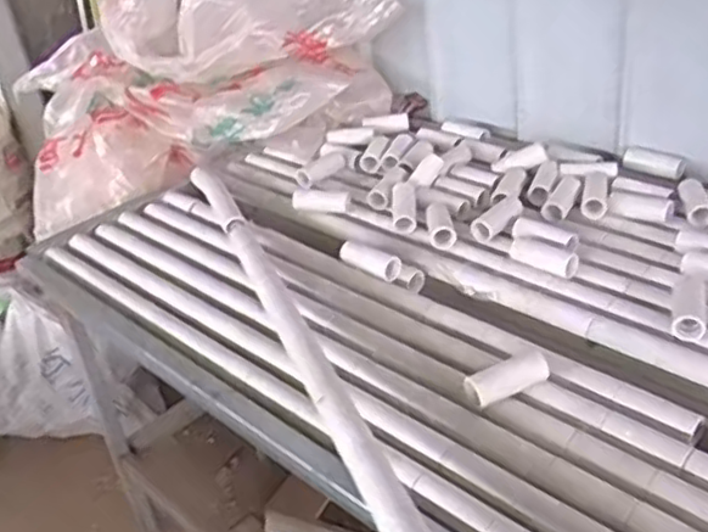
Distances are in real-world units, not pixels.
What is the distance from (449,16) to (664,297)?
0.785 m

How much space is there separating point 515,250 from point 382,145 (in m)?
0.513

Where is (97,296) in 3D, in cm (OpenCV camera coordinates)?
(-42.4, 5.0, 129.5)

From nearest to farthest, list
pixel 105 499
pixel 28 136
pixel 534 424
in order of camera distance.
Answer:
1. pixel 534 424
2. pixel 105 499
3. pixel 28 136

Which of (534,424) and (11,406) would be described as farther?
(11,406)

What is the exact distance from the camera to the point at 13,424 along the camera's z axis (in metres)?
2.042

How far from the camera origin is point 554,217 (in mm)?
1312

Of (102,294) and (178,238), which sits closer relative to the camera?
(102,294)

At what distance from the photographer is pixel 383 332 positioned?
3.712 feet

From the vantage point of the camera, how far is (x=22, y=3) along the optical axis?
2308 mm

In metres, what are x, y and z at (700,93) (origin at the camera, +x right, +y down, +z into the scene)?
(0.620, -0.310, 1.376)

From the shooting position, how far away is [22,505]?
1964mm

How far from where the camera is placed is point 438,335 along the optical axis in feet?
3.612

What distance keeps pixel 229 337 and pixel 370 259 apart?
261 mm

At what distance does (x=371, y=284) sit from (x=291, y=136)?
600 mm

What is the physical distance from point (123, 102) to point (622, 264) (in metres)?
1.104

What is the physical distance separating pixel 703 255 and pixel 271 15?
1.020 meters

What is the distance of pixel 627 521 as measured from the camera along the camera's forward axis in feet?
2.636

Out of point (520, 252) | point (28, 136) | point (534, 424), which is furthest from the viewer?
point (28, 136)

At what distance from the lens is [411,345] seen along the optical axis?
110.2cm

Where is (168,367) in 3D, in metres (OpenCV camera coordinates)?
(-0.262, 0.143, 1.106)

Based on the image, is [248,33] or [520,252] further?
[248,33]

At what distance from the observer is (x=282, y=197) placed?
1.588m
